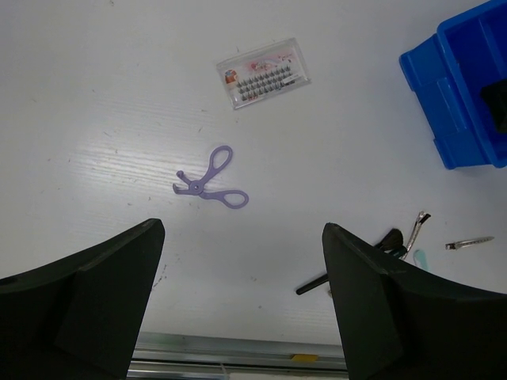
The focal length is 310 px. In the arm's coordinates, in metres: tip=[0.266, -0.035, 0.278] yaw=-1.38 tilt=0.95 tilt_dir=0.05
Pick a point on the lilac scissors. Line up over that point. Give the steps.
Lilac scissors: pixel (196, 186)
Spot straight below the gripper: (211, 215)
Offset right in the picture: about -0.021 m
Offset up in the picture: about 0.038 m
Picture right, in the arm's axes = (cos(yaw), sin(yaw)) = (cos(-1.38), sin(-1.38)) = (0.190, -0.982)
Picture up, in the arm's axes = (-sin(yaw), cos(yaw)) = (0.982, 0.190)
Move = offset right * picture right + offset up * picture up = -0.021 * (0.190, -0.982) + 0.038 * (0.982, 0.190) = (0.033, 0.028) m
New position = tip + move = (0.266, -0.035) + (0.033, 0.028) = (0.299, -0.007) m
Length of the move = sqrt(0.033^2 + 0.028^2) = 0.043 m
Lined up before moving (within 0.02 m)? 0.043 >= 0.02, so no
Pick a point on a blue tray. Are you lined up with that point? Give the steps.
Blue tray: pixel (447, 70)
Spot straight below the gripper: (211, 215)
Offset right in the picture: about 0.288 m
Offset up in the picture: about 0.185 m
Picture right, in the arm's axes = (cos(yaw), sin(yaw)) = (cos(-1.38), sin(-1.38)) = (0.190, -0.982)
Picture up, in the arm's axes = (-sin(yaw), cos(yaw)) = (0.982, 0.190)
Move = offset right * picture right + offset up * picture up = 0.288 * (0.190, -0.982) + 0.185 * (0.982, 0.190) = (0.236, -0.248) m
New position = tip + move = (0.266, -0.035) + (0.236, -0.248) = (0.502, -0.283) m
Length of the move = sqrt(0.236^2 + (-0.248)^2) = 0.342 m
Lined up (within 0.02 m)? 0.342 >= 0.02, so no
